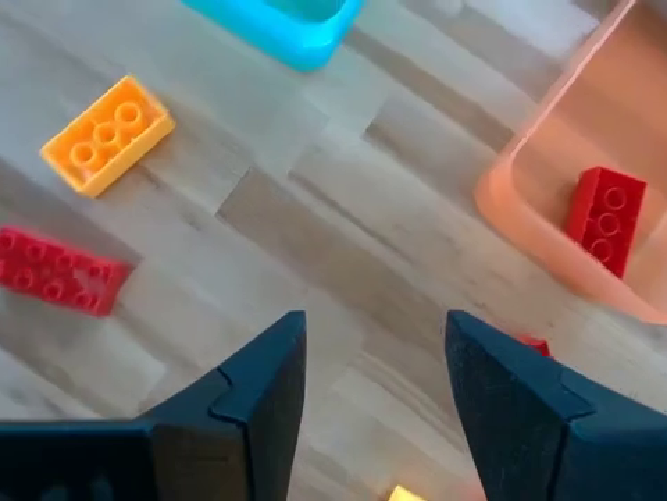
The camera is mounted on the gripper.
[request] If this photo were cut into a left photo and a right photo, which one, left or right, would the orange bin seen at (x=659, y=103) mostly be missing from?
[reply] left
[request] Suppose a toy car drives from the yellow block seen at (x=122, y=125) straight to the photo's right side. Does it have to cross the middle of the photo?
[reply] yes
